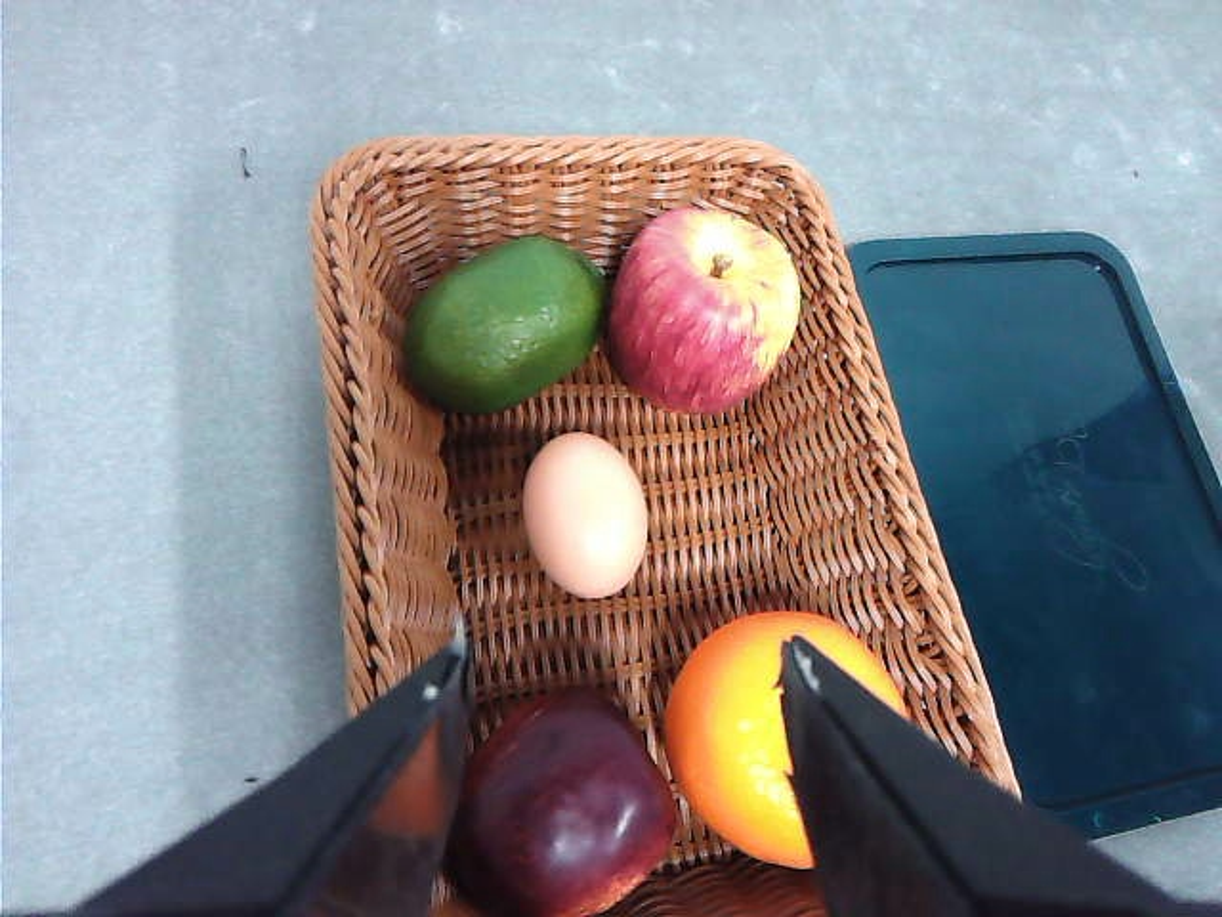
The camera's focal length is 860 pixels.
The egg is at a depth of 298mm.
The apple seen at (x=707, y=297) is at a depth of 301mm.
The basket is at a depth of 347mm.
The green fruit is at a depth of 301mm.
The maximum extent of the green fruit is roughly 79mm.
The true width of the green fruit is 51mm.
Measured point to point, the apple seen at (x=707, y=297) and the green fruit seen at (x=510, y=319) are 69mm apart.
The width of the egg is 43mm.
